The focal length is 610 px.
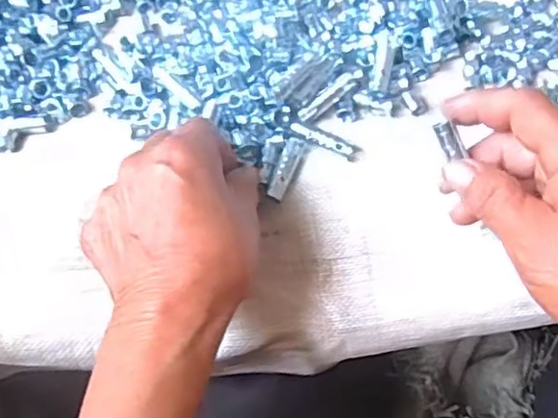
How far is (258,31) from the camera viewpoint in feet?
1.248

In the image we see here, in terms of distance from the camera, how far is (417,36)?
1.237ft

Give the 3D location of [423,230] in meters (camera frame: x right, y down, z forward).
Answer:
(0.082, 0.012, 0.336)

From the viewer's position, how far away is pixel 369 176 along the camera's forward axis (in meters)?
0.357

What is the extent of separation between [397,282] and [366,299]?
0.020 m

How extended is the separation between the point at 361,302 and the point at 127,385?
133 millimetres

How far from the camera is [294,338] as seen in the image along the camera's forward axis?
0.333 meters

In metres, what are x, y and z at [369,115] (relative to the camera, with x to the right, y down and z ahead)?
(0.056, -0.056, 0.368)

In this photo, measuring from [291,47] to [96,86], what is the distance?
0.126 meters

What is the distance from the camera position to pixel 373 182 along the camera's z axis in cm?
35.5

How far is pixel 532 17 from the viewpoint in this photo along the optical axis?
1.246 ft

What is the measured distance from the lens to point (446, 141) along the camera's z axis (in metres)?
0.288

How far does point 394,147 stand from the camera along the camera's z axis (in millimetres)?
360

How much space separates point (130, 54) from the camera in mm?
408

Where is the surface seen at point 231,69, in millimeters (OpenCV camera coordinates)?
(-27, -84, 377)

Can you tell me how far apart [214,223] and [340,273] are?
8.9 centimetres

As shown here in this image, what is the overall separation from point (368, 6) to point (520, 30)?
9.7cm

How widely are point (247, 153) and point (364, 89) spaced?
8.2 cm
